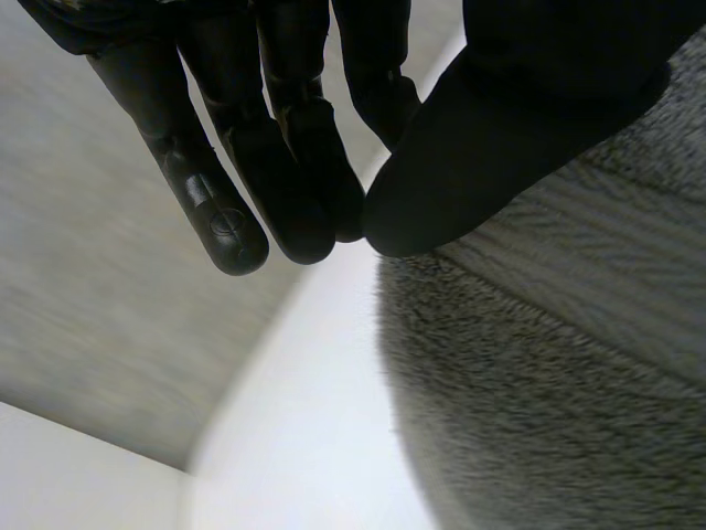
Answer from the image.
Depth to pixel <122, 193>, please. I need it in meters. 0.511 meters
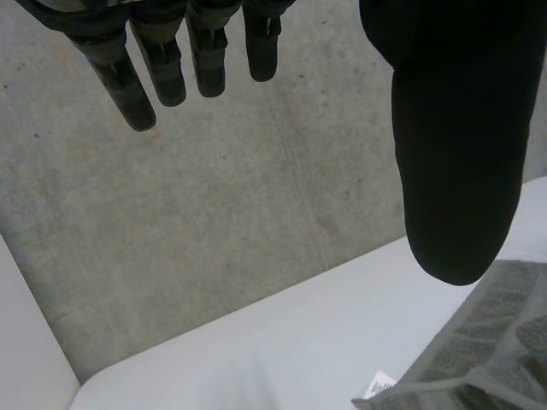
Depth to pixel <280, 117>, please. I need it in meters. 0.707 meters
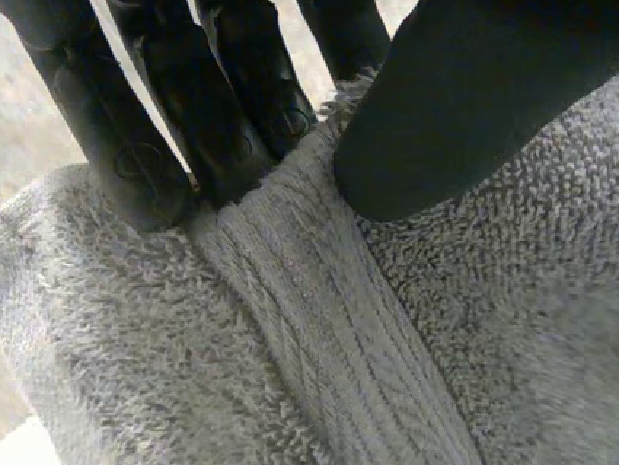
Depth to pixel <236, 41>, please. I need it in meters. 0.135 meters
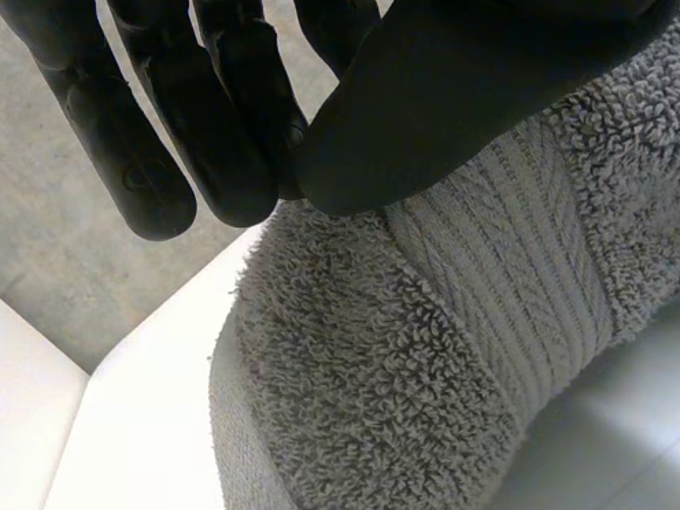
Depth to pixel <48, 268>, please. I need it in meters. 0.604 meters
